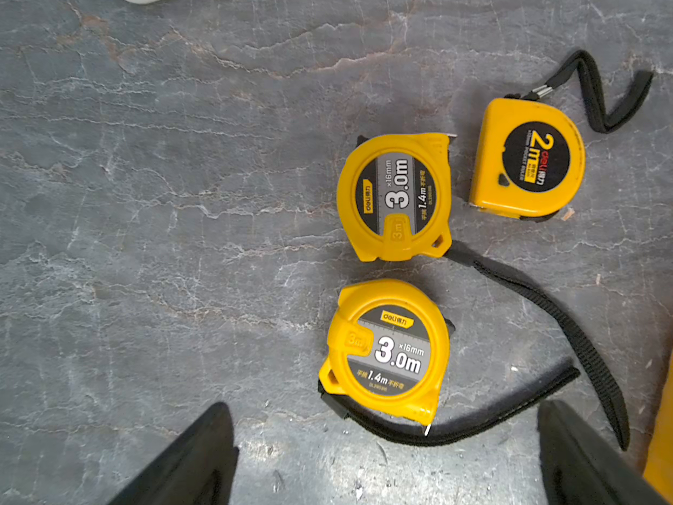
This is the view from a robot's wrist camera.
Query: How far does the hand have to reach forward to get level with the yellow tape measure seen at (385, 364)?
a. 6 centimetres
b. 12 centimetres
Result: a. 6 centimetres
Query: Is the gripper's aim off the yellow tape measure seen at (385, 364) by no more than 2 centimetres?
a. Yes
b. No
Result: b. No
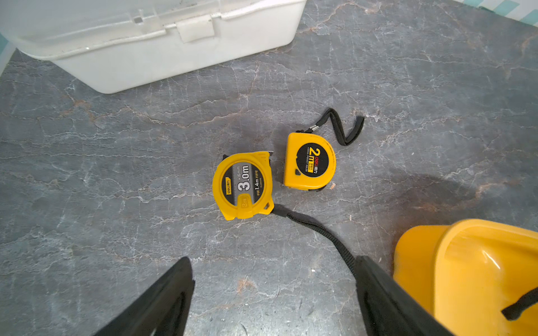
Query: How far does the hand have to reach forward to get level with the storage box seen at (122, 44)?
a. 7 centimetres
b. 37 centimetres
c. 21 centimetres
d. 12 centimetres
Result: d. 12 centimetres
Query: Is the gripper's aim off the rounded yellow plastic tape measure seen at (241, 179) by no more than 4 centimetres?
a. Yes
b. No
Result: a. Yes
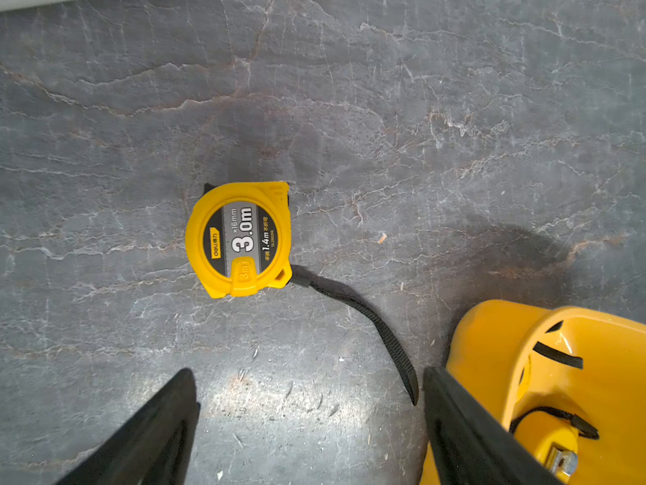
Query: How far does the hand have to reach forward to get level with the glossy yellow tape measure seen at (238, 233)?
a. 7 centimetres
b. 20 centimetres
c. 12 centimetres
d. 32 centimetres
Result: a. 7 centimetres
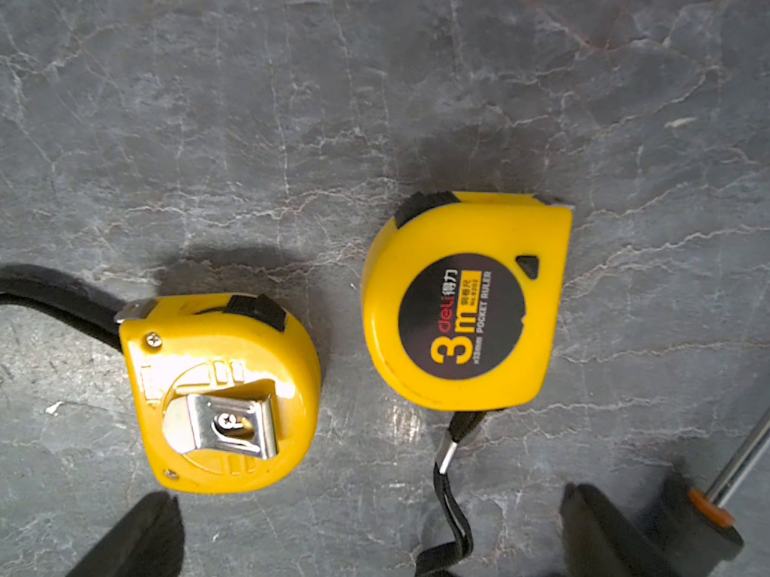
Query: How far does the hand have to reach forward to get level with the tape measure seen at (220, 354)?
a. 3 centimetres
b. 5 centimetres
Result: b. 5 centimetres
